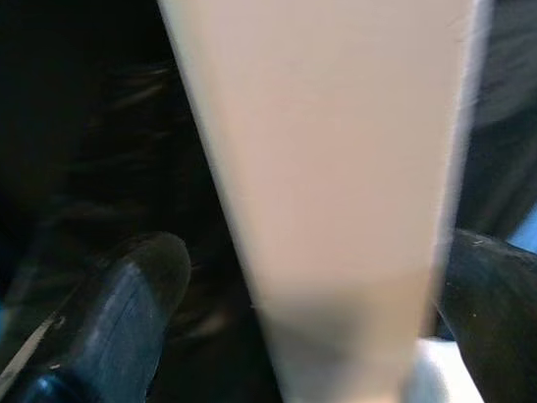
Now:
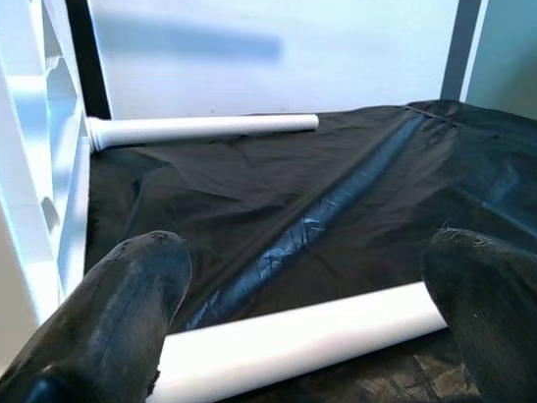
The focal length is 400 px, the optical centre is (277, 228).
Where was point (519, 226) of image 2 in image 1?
out of view
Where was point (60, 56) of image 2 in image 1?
out of view
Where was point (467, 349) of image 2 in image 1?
on the gripper
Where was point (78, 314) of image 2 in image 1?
on the gripper
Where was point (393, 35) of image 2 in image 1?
out of view
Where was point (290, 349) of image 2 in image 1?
out of view
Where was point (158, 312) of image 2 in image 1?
on the gripper
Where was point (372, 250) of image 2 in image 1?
out of view
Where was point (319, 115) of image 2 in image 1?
out of view
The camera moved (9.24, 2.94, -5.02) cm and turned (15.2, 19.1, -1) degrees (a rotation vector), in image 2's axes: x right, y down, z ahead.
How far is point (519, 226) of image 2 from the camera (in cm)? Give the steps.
Match in image 1: out of view, so can't triangulate
Depth by eye: about 38.4 cm
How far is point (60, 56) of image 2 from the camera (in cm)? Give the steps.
Match in image 1: out of view, so can't triangulate
Depth by eye: about 38.2 cm
